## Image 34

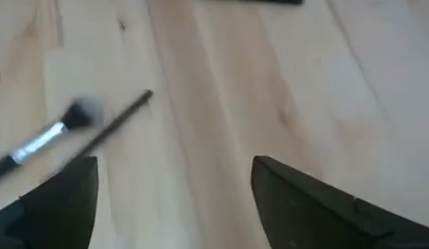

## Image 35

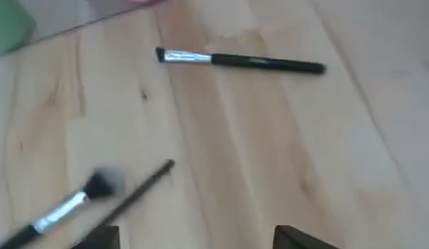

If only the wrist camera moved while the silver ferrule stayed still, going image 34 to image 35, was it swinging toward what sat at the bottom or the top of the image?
The top
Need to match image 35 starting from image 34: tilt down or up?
Up
